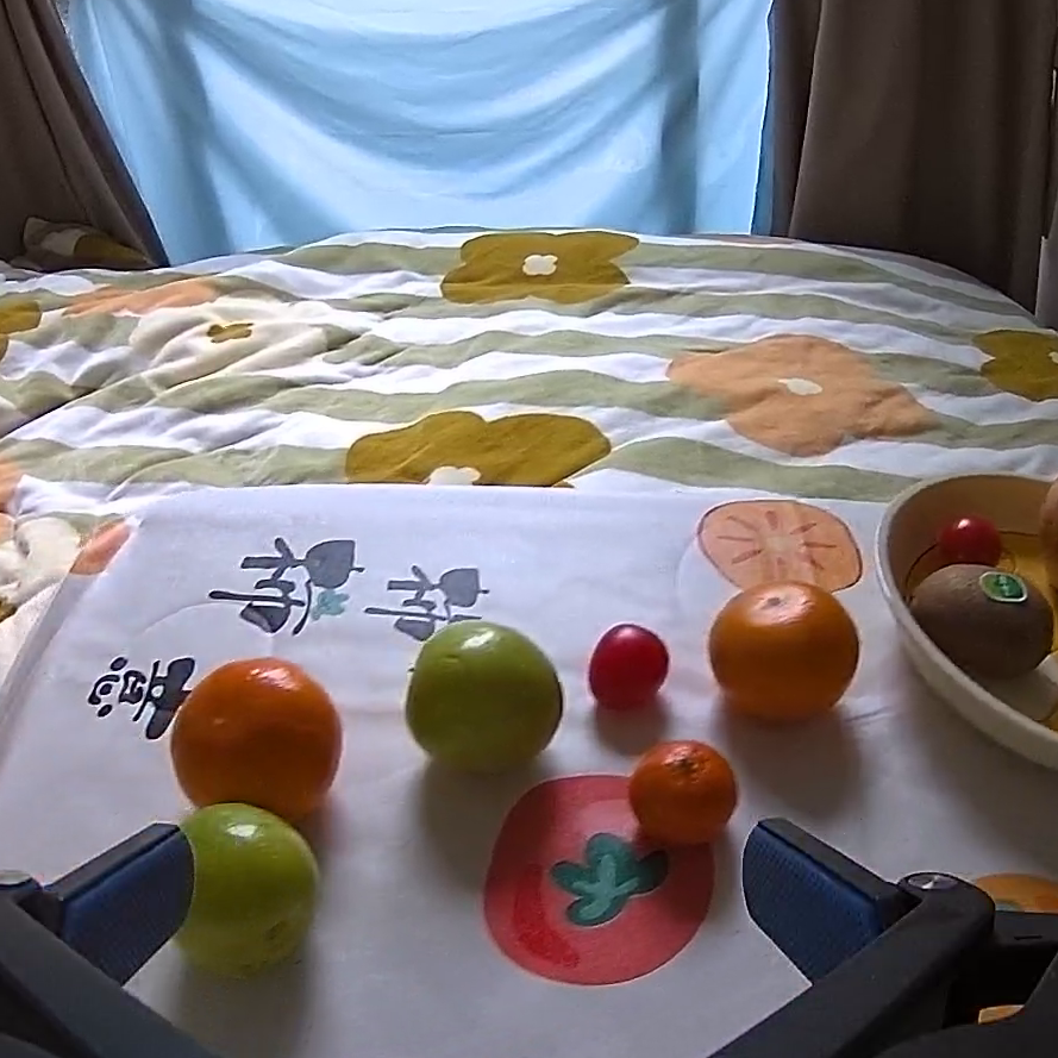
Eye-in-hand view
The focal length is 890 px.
To bring the cloth located at column 915, row 808 to the cherry tomato located at column 627, row 664, is the motion to the right or to the left in the image? -> left
Toward which side of the frame must the cloth located at column 915, row 808 be moved to get to the small mandarin? Say left or right. -> left
Is the small mandarin too wide for the robot's fingers, which open to 2 cm? -> yes
